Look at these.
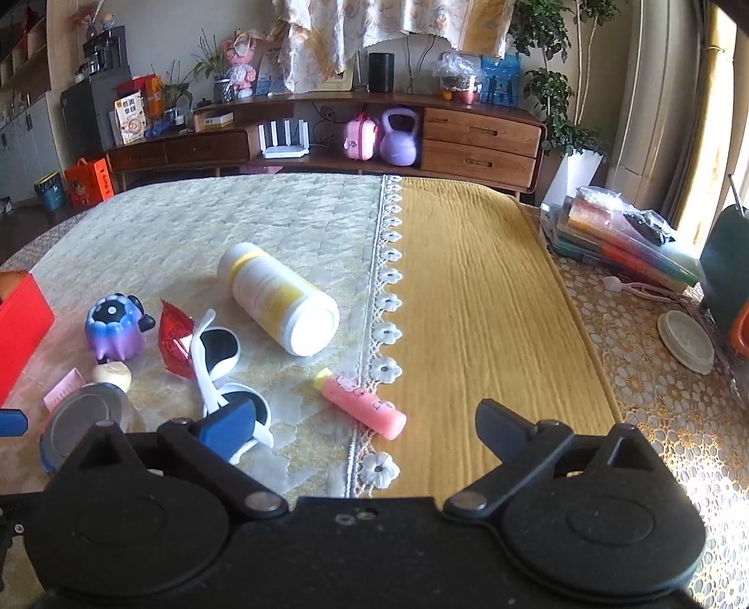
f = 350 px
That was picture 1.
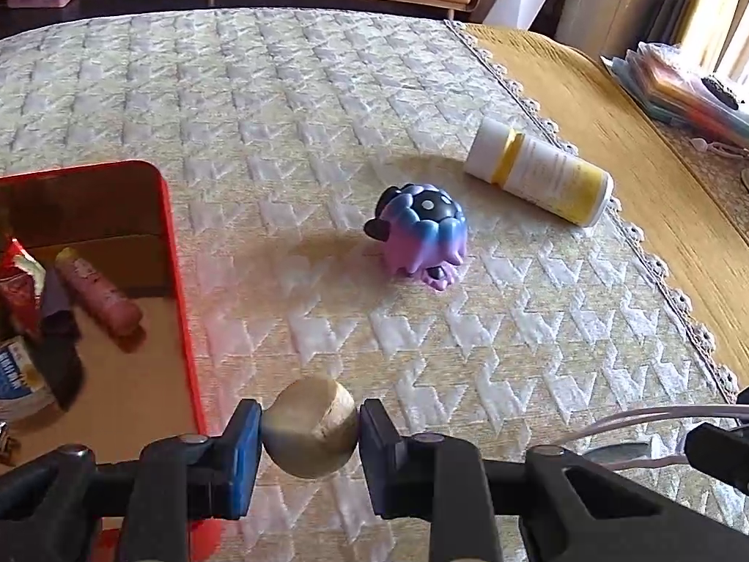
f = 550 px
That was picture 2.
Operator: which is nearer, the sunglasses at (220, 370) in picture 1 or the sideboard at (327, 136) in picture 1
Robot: the sunglasses
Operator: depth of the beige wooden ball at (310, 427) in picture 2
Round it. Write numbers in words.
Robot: thirteen centimetres
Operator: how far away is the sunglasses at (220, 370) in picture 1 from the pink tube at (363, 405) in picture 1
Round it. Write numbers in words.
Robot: ten centimetres
